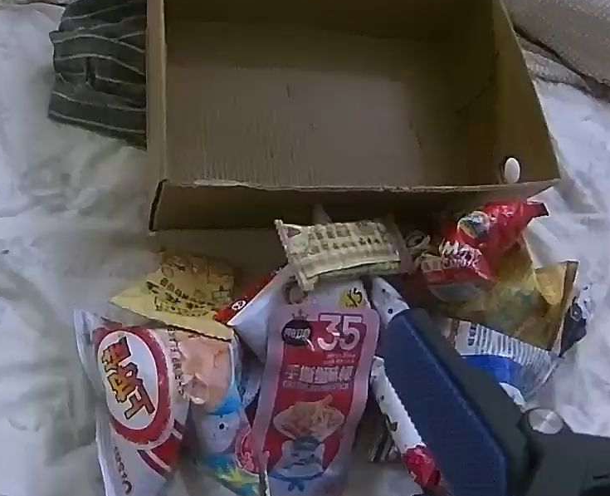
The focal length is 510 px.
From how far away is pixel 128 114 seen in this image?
1.137 feet

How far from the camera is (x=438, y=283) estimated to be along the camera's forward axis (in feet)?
0.943

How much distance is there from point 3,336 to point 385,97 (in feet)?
1.118

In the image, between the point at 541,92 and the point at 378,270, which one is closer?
the point at 378,270

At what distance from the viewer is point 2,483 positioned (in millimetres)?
206

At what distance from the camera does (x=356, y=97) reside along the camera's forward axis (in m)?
0.407

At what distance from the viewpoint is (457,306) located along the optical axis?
1.045 ft

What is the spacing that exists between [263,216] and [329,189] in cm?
5.8

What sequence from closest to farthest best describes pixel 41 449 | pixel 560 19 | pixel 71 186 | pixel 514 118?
pixel 41 449 < pixel 71 186 < pixel 514 118 < pixel 560 19

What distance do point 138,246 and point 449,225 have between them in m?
0.193

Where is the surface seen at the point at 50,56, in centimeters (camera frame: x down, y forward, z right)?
(-16.7, 38.7, -22.1)

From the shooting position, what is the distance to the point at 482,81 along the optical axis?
403 millimetres

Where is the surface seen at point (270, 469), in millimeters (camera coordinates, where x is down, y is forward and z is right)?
(113, 245, -11)

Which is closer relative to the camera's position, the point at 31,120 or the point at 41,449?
the point at 41,449

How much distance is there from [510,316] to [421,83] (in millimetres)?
228

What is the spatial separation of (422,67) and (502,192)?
177 millimetres

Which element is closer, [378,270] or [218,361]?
[218,361]

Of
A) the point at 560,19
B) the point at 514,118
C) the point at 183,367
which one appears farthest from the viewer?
the point at 560,19

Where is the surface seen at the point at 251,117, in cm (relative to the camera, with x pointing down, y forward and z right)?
(-9.6, 36.8, -3.8)

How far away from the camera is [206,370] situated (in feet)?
0.666

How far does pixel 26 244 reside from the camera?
27.7 centimetres

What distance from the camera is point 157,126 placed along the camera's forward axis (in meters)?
0.260

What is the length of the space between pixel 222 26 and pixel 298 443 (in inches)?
12.27
